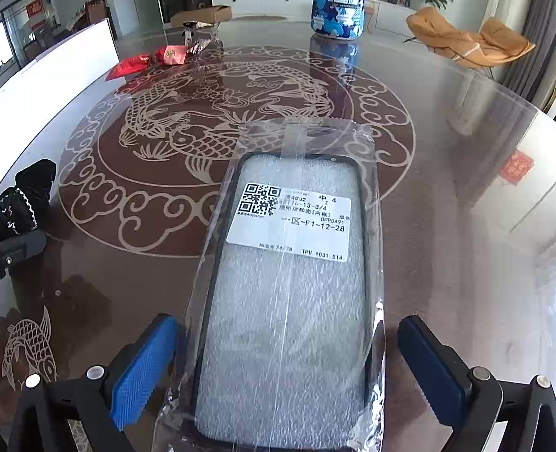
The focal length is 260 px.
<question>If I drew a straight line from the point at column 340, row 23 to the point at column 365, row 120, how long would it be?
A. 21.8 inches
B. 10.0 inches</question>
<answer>B</answer>
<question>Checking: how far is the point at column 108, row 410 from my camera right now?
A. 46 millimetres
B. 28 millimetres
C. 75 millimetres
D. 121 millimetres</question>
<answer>A</answer>
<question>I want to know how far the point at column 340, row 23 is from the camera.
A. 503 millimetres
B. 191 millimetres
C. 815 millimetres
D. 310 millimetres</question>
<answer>D</answer>
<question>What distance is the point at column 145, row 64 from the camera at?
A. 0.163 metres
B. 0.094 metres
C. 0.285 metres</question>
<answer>C</answer>
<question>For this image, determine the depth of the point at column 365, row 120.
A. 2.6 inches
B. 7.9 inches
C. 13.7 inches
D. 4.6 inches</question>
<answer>B</answer>
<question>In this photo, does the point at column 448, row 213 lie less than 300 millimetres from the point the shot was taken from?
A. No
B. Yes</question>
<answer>B</answer>
